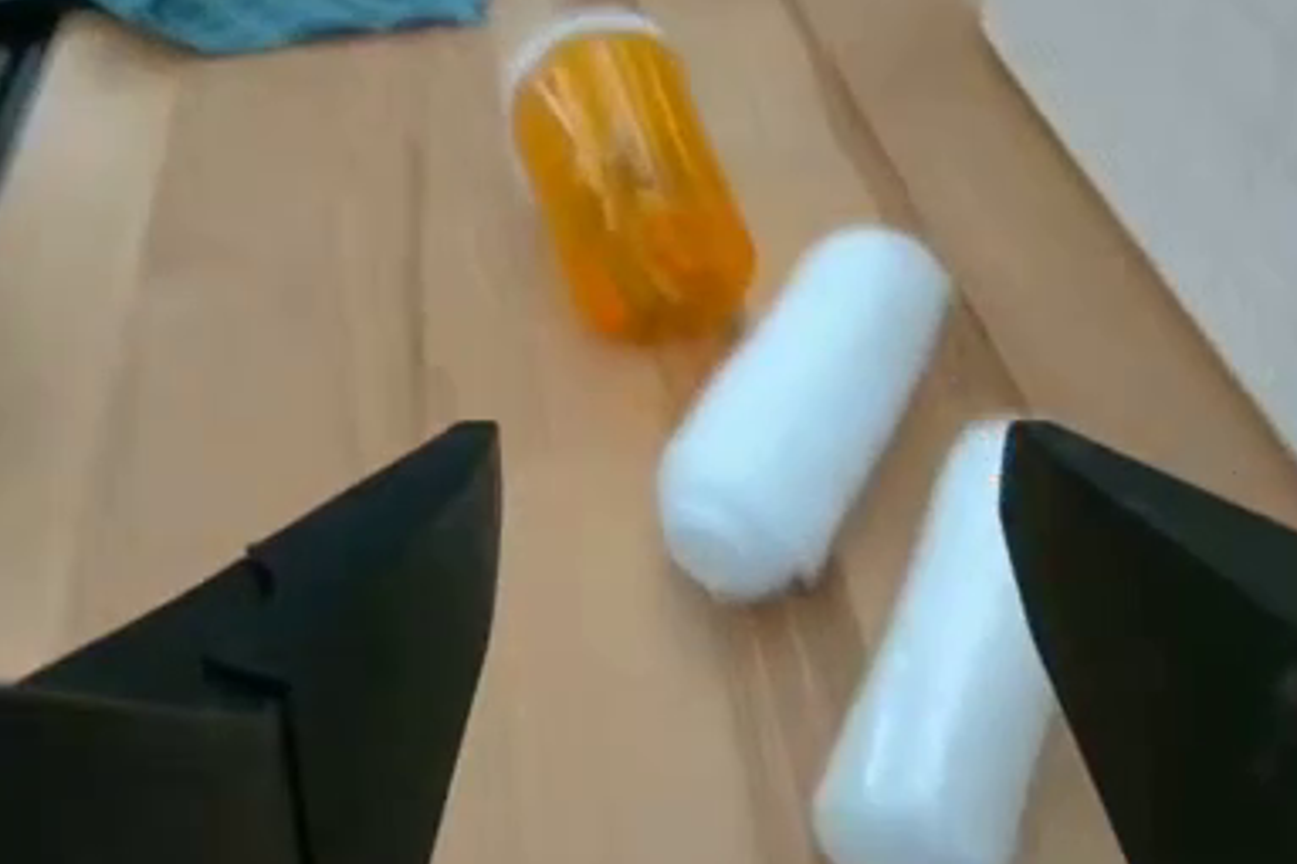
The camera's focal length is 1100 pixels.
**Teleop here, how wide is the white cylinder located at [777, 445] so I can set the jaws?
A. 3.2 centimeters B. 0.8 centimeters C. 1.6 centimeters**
A

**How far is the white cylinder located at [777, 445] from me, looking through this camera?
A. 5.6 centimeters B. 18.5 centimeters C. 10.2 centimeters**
B

